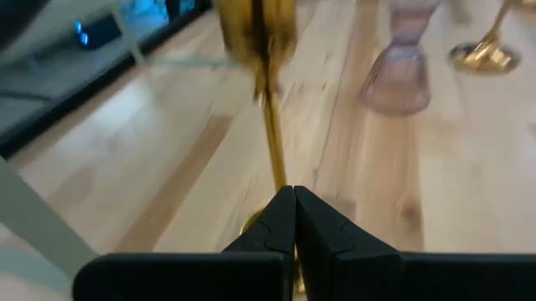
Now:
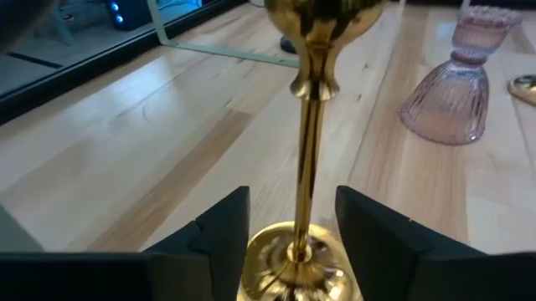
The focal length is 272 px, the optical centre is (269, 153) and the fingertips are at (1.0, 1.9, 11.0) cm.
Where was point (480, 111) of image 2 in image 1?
[423, 84]
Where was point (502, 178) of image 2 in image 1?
[445, 137]
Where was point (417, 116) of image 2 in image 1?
[373, 96]
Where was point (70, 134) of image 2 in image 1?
[73, 159]
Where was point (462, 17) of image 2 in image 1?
[393, 9]
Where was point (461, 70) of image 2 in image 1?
[402, 51]
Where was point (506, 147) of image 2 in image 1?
[449, 109]
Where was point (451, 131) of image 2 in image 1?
[402, 104]
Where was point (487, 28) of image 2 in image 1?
[414, 15]
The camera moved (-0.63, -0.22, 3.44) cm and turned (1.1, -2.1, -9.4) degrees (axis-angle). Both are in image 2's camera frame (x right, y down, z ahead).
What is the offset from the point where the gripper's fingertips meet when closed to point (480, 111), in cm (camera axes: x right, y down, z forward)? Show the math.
Match in image 1: (423, 84)
Lens distortion: small
Corrected for the turn = (423, 84) rotated by (-1.1, 2.1, 9.4) degrees = (445, 115)
Disparity in x = 445 − 480 = -35 px
Pixels from centre = 445 − 269 = 176 px
Depth = (focal length × move right − pixels from centre × move ahead) / disparity = (272 × (-0.63) − 176 × 3.44) / (-35) = (-171.36 − 605.44) / (-35) = -776.8 / (-35) = 22.2 cm
Right of the camera ≈ 17.4 cm
Down from the camera ≈ -3.4 cm
From the fingertips = (right, down, depth) − fingertips = (17.4, -3.4, 22.2) − (1.0, 1.9, 11.0) = (16.4, -5.3, 11.2) cm
Would the fingertips close on that exact spot? no
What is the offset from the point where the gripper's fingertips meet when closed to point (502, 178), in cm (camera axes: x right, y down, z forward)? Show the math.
Match in image 1: (445, 137)
Lens distortion: small
Corrected for the turn = (445, 137) rotated by (-1.1, 2.1, 9.4) degrees = (459, 172)
Disparity in x = 459 − 502 = -43 px
Pixels from centre = 459 − 269 = 190 px
Depth = (focal length × move right − pixels from centre × move ahead) / disparity = (272 × (-0.63) − 190 × 3.44) / (-43) = (-171.36 − 653.6) / (-43) = -824.96 / (-43) = 19.2 cm
Right of the camera ≈ 16.6 cm
Down from the camera ≈ 1.8 cm
From the fingertips = (right, down, depth) − fingertips = (16.6, 1.8, 19.2) − (1.0, 1.9, 11.0) = (15.6, -0.1, 8.2) cm
Would the fingertips close on that exact spot? no
